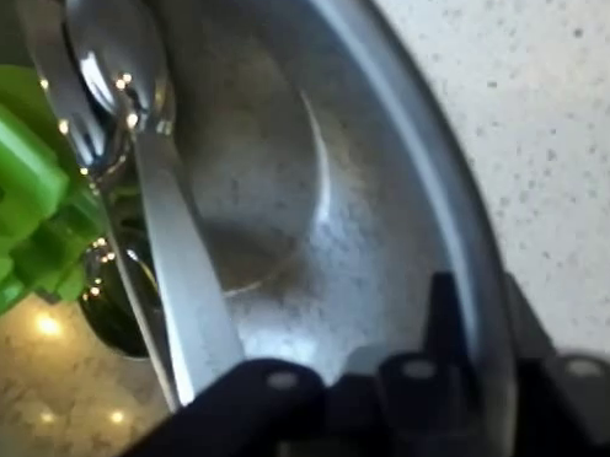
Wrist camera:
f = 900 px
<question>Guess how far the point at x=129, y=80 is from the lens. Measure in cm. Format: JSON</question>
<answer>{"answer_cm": 19.3}</answer>
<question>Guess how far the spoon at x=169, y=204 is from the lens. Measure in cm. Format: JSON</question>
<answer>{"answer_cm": 18.7}</answer>
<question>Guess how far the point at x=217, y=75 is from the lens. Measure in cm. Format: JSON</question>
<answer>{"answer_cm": 20.0}</answer>
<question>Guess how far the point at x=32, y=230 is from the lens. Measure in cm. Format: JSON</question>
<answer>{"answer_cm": 19.7}</answer>
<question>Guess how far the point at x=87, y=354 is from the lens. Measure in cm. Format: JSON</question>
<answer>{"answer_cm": 23.6}</answer>
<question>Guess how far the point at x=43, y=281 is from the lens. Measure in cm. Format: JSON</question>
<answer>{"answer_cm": 20.5}</answer>
